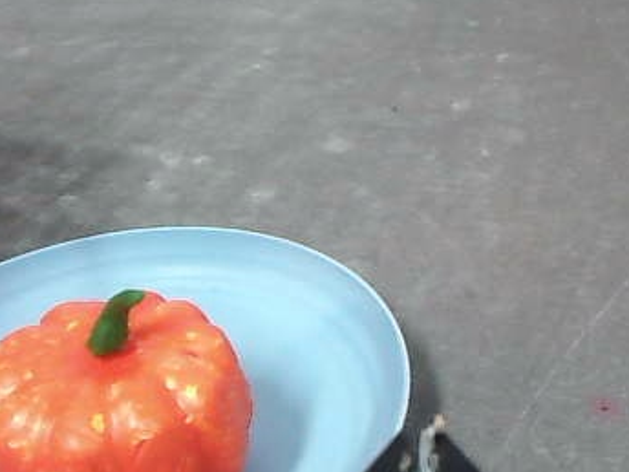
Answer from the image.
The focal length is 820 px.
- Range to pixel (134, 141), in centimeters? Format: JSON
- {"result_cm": 50.4}
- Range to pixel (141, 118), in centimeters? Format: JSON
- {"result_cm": 53.1}
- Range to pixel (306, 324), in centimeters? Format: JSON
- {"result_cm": 33.2}
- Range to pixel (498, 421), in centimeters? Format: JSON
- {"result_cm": 28.5}
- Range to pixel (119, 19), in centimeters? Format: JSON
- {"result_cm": 69.4}
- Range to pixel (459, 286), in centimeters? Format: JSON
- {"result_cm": 35.4}
